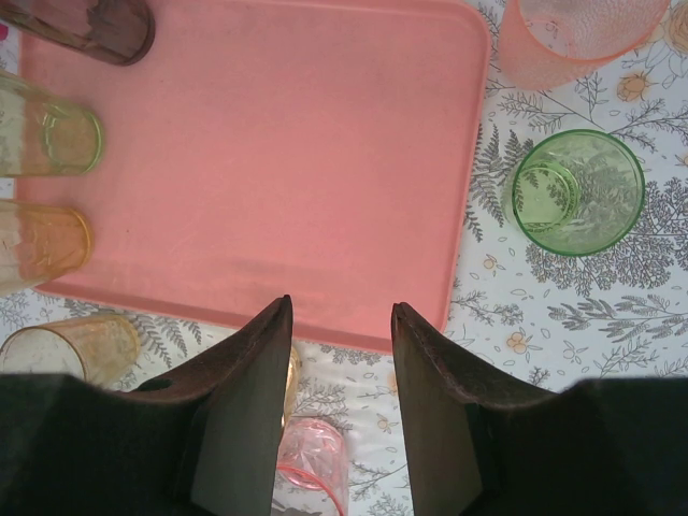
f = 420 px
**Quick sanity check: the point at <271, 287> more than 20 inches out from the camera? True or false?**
False

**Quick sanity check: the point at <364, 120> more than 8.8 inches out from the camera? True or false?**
True

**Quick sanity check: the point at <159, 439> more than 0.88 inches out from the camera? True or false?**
True

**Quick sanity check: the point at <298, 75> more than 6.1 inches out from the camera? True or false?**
True

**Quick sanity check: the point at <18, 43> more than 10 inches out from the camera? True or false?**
True

